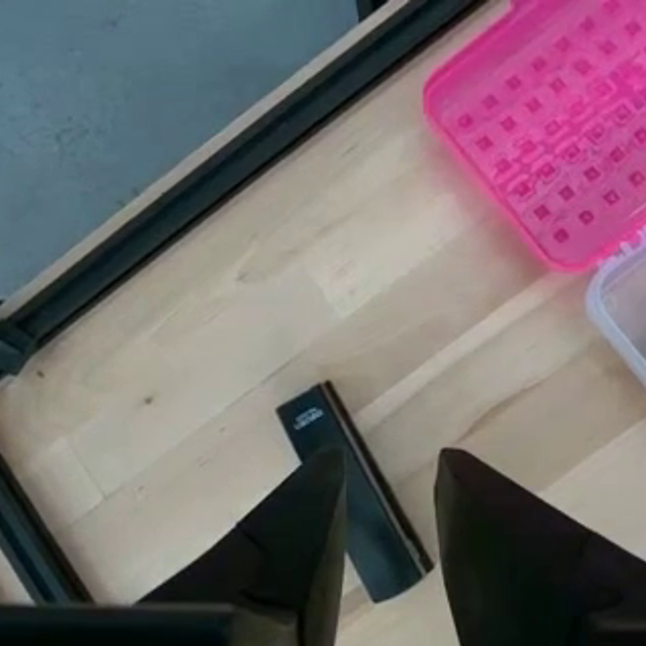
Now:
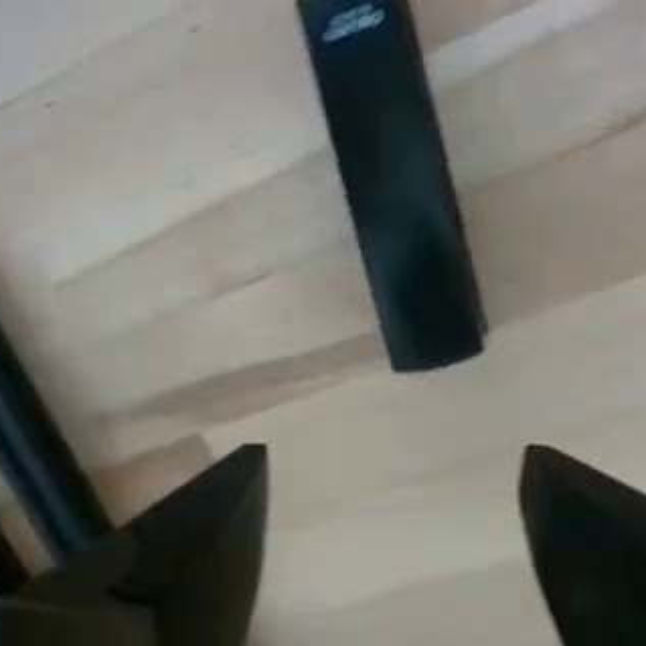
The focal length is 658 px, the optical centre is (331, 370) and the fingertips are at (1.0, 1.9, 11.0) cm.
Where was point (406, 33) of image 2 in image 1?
[337, 415]
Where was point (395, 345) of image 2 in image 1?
[373, 586]
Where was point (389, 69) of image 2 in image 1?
[332, 437]
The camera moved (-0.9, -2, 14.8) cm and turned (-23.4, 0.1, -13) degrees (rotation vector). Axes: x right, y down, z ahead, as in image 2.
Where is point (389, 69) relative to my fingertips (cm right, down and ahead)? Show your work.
In image 1: (332, 437)
Lens distortion: small
With the camera's turn undone = (332, 437) rotated by (23.4, -0.1, 13) degrees = (347, 162)
Parallax in y = 162 − 69 = 93 px
Pixels from centre = 162 − 370 = -208 px
Depth = (focal length × move down − pixels from centre × move ahead) / parallax = (658 × (-2) − (-208) × 14.8) / 93 = (-1316 − (-3078.4)) / 93 = 1762.4 / 93 = 19.0 cm
Right of the camera = (x − centre x) × depth / focal length = (389 − 331) × 19.0 / 658 = 1.7 cm
Down from the camera = (y − centre y) × depth / focal length = (69 − 370) × 19.0 / 658 = -8.7 cm
From the fingertips = (right, down, depth) − fingertips = (1.7, -8.7, 19.0) − (1.0, 1.9, 11.0) = (0.7, -10.6, 8.0) cm
Between the fingers? no
